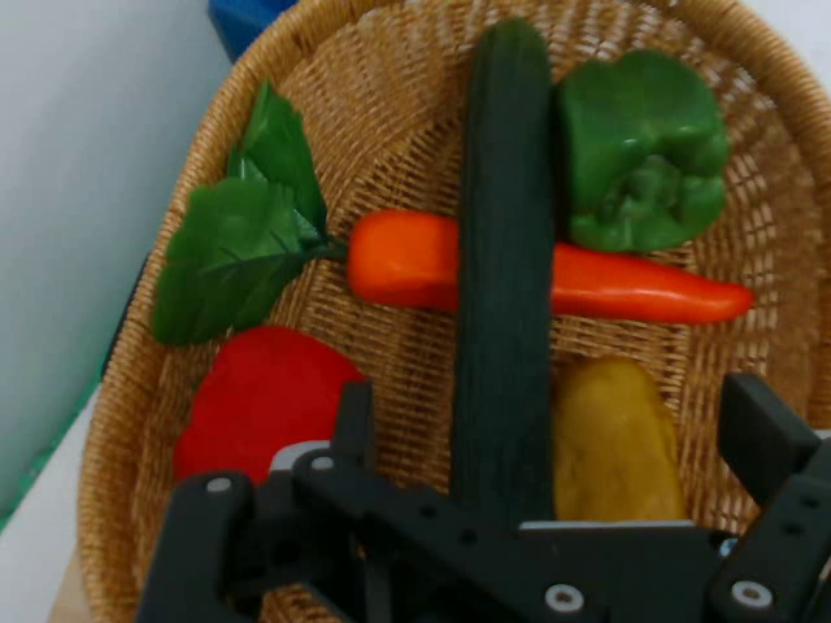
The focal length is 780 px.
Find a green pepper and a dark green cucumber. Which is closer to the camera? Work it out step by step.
Green pepper: pixel (644, 135), depth: about 30.4 cm
Dark green cucumber: pixel (500, 479), depth: about 27.4 cm
Depths: 27.4 < 30.4
Closer to the camera: dark green cucumber
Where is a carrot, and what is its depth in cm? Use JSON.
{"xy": [403, 252], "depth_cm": 34.9}
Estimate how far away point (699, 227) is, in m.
0.33
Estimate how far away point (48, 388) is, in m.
0.46
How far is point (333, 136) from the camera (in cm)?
37.9
